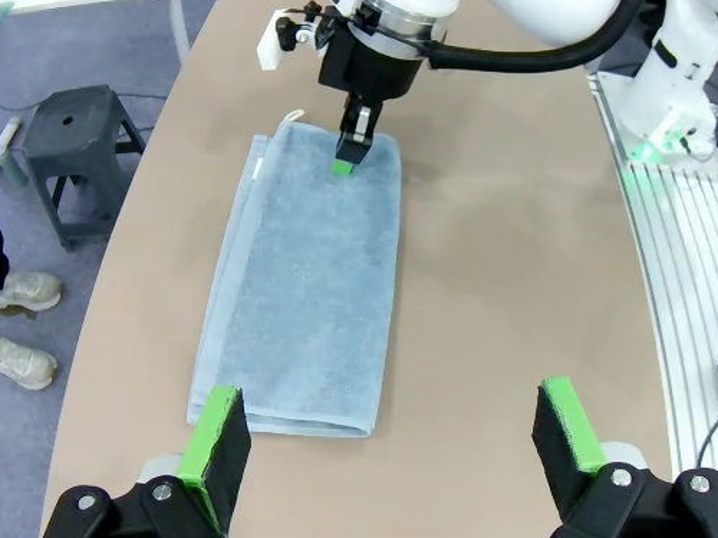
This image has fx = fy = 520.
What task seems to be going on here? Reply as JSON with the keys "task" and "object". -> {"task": "folding or handling a cloth with a robot arm", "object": "light blue towel"}
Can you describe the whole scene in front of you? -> A folded light blue towel lies on a tan tabletop, and another robot arm reaches down from the top with its black gripper touching the towel. My own gripper's black fingers with green pads are at the bottom of the view. To the left of the table there is a dark grey stool on a grey floor, with a pair of light-coloured shoes nearby, and a ridged metal surface runs along the right side.
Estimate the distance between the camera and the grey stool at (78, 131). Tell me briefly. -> It's roughly 49.3 inches from the lens.
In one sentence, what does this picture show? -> It shows a robot arm's gripper touching a folded light blue towel on a tan table, seen from above my own open gripper.
